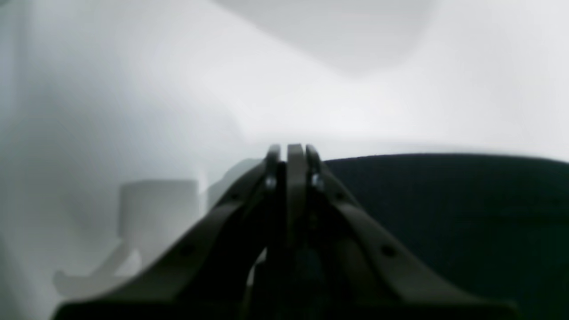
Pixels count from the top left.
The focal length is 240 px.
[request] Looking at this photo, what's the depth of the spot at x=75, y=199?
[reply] 150 millimetres
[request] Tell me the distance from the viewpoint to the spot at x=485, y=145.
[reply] 154 millimetres
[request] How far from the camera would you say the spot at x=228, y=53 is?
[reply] 153 millimetres
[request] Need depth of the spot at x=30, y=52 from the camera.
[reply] 150 millimetres
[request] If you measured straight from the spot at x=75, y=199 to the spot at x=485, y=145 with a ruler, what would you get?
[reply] 262 millimetres
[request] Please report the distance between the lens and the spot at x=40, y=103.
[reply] 150 millimetres
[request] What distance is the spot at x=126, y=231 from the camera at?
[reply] 151 millimetres
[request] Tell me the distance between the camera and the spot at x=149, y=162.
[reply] 152 millimetres
